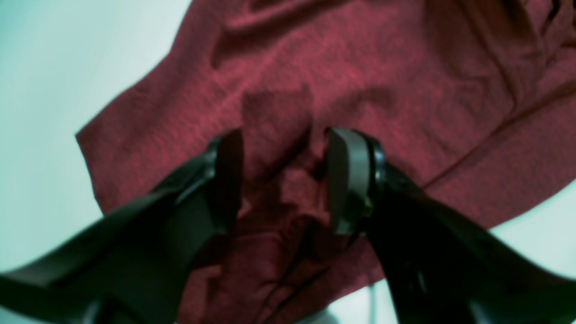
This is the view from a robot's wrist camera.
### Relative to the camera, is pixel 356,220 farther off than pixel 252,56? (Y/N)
N

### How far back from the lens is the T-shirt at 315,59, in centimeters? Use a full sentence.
Relative to the camera, the T-shirt at 315,59 sits at a depth of 14.7 cm.

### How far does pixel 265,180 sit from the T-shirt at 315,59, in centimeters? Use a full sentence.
The 3D distance between the T-shirt at 315,59 and pixel 265,180 comes to 7.9 cm.

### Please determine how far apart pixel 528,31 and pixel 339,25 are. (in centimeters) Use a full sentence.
Measured point to point, pixel 528,31 and pixel 339,25 are 10.1 cm apart.

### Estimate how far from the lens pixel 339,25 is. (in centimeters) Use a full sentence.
The image puts pixel 339,25 at a depth of 15.1 cm.

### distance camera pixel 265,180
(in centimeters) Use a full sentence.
Measured from the camera, pixel 265,180 is 14.5 cm away.

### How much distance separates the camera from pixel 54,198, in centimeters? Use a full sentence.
From the viewpoint of this photo, pixel 54,198 is 18.0 cm away.

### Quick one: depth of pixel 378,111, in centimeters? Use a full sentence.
In this image, the depth of pixel 378,111 is roughly 14.6 cm.

